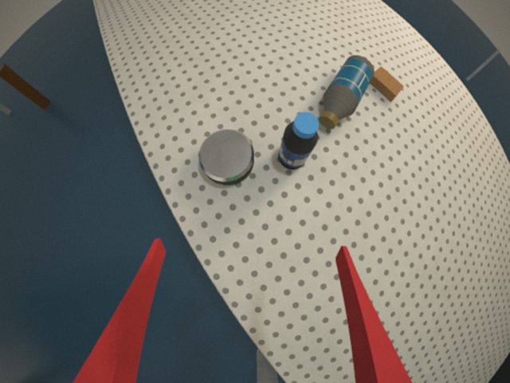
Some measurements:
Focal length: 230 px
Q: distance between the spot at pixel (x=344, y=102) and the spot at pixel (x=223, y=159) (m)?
0.215 m
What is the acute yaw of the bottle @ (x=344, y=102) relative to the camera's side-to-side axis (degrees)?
56°
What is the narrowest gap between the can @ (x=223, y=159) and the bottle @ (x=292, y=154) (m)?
0.039 m
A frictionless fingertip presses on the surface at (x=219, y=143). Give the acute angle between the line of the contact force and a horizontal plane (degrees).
90°
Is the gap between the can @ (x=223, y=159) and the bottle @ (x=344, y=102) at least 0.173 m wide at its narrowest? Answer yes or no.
no
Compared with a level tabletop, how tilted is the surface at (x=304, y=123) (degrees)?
0°
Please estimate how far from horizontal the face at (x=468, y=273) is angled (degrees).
0°
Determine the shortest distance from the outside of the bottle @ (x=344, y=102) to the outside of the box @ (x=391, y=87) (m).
0.009 m
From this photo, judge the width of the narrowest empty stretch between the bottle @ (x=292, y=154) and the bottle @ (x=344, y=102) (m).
0.049 m
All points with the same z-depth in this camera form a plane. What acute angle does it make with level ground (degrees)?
12°
